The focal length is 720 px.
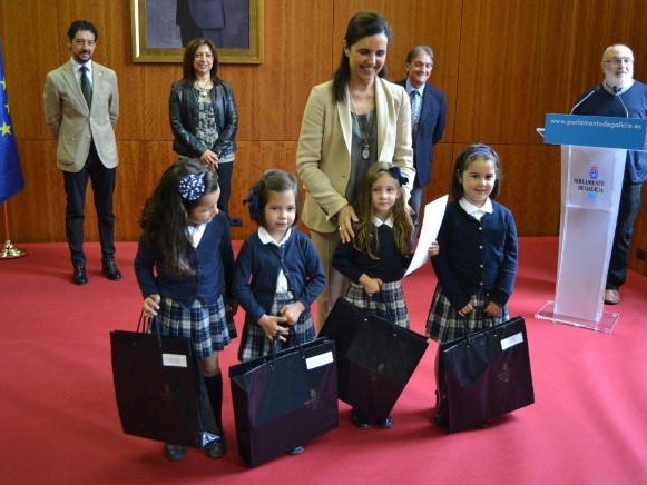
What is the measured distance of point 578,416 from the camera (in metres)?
3.08

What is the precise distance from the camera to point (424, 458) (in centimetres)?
272

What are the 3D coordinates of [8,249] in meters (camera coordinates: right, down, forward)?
(-2.40, 0.06, 5.46)

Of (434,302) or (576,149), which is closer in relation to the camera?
(434,302)

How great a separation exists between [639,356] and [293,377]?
7.02 ft

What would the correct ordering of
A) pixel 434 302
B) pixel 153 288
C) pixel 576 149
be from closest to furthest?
1. pixel 153 288
2. pixel 434 302
3. pixel 576 149

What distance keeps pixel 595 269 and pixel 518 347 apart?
59.3 inches

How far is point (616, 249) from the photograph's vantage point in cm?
468

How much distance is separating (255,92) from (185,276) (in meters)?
3.56

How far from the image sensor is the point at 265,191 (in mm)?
2651

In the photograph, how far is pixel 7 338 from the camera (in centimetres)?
385

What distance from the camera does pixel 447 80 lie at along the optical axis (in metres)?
6.02

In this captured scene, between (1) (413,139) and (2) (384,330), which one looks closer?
(2) (384,330)

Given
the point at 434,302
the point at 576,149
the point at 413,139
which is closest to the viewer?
the point at 434,302

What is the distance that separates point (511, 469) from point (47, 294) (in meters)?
3.18

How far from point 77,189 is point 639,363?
3637 mm

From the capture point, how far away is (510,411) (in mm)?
2965

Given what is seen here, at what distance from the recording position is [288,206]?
263 centimetres

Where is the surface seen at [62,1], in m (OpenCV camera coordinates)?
(-1.97, -1.83, 5.44)

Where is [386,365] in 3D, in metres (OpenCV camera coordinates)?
(0.24, 0.47, 2.75)

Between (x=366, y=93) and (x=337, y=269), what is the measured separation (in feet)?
2.34

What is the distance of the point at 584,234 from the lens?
411cm

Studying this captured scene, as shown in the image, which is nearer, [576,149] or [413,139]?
[576,149]
